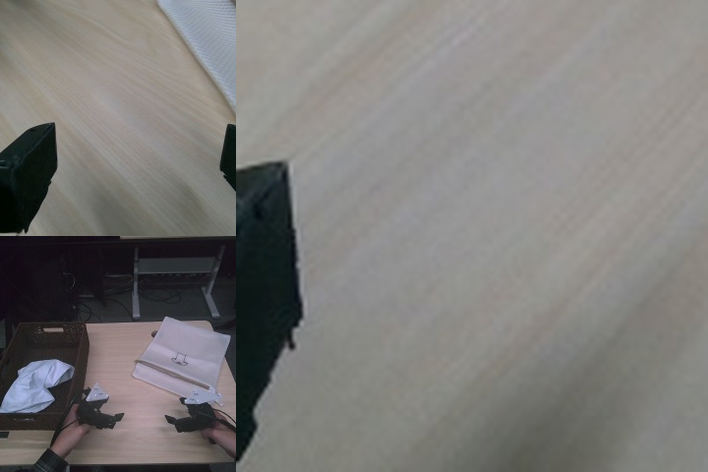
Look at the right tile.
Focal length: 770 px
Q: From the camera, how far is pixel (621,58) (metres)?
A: 0.19
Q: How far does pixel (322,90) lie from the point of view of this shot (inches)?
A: 7
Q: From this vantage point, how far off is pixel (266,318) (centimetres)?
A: 9
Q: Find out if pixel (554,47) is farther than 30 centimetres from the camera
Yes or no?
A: no
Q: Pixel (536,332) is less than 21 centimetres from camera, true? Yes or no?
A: yes
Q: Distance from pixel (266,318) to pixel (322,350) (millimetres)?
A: 61
